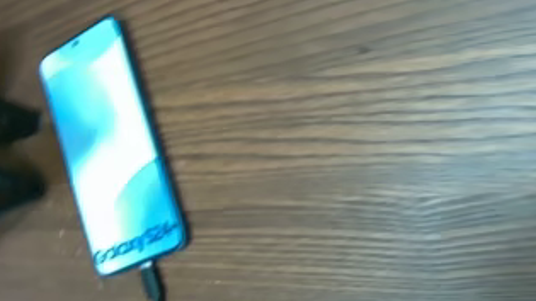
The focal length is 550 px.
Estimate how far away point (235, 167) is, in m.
0.329
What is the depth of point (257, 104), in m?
0.324
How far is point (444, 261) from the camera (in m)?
0.283
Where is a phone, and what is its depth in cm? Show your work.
Pixel: (121, 186)
Endpoints: (73, 39), (145, 262)
Size in the image = sqrt((145 - 73)^2 + (262 - 39)^2) = 234 px
Physical size ≈ 15.6 cm
Distance = focal length * physical size / size in the image = 550 * 15.6 / 234 = 36.7 cm
